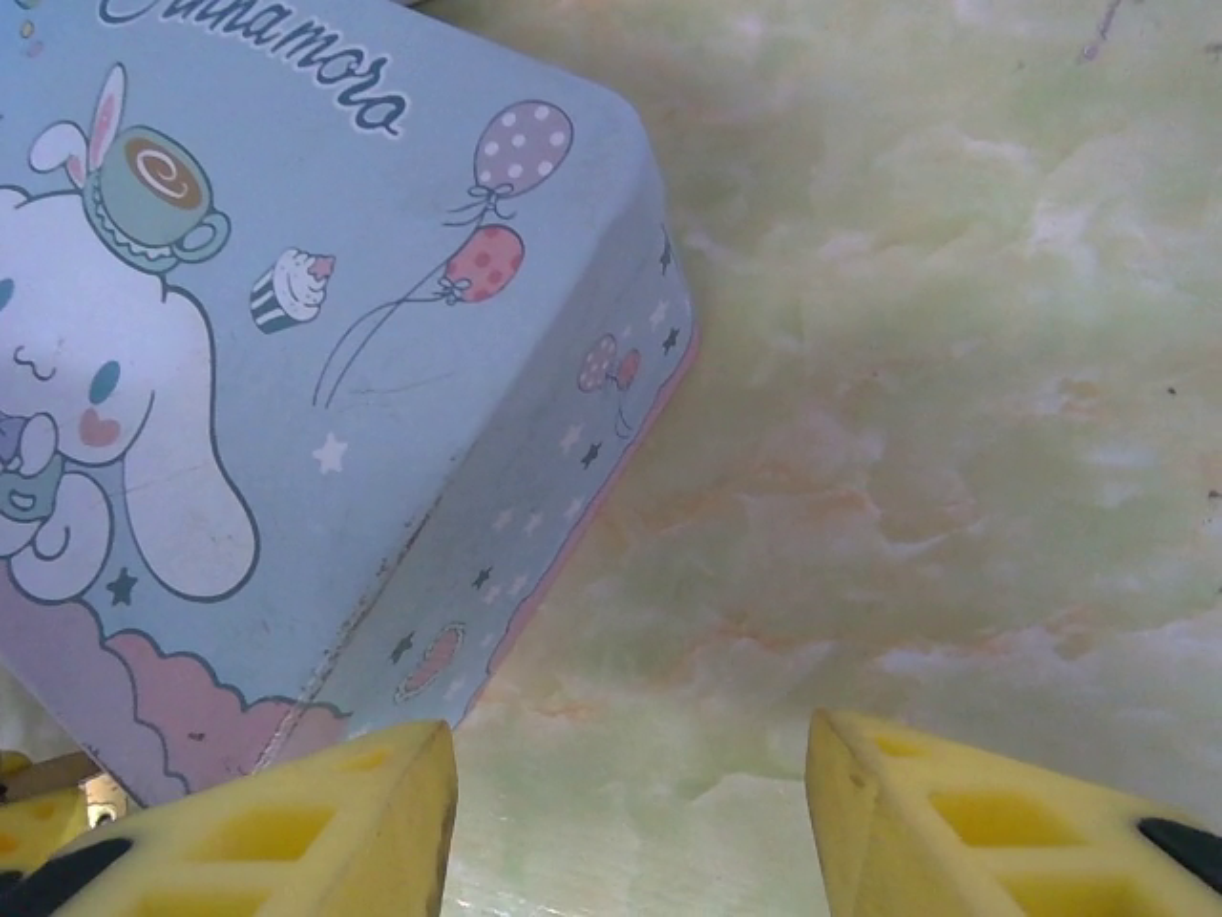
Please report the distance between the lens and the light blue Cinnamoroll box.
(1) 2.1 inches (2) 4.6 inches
2
